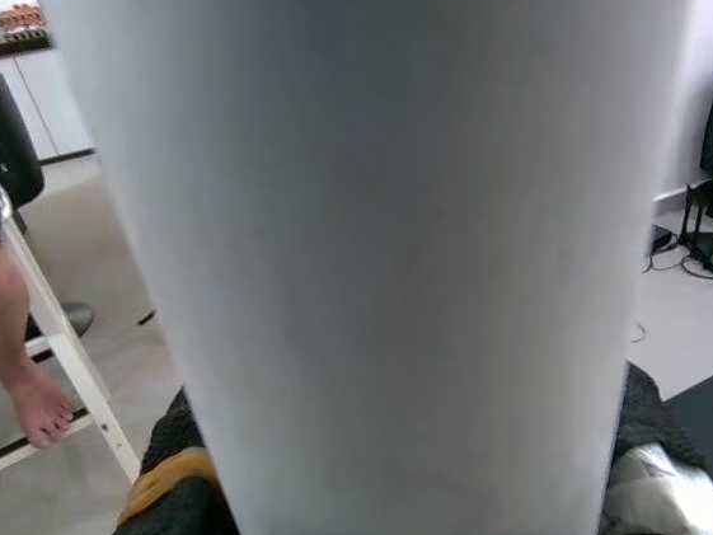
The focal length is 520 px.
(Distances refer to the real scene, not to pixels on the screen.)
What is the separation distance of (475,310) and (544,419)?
0.070ft

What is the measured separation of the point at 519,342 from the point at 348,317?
0.87 inches

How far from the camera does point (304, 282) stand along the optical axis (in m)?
0.06

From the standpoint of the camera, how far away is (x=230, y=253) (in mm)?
62

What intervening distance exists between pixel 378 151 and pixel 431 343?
0.03 m

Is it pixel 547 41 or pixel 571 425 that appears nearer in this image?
pixel 547 41

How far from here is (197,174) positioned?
0.173 ft

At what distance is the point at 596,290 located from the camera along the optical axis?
0.200 ft

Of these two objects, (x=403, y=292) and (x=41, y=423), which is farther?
(x=41, y=423)

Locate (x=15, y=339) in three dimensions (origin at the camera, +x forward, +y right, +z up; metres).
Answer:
(0.884, -0.596, -0.127)

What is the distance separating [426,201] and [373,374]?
24mm

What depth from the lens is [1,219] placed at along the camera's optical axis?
81.4 centimetres

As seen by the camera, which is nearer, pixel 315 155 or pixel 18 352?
pixel 315 155

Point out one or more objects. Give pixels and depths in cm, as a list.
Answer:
- leg [409, 250]: 5.9 cm

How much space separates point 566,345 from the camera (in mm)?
66

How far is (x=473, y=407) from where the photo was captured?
0.07m

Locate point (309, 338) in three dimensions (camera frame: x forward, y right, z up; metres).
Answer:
(0.065, -0.006, -0.009)

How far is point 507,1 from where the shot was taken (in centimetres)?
4.5
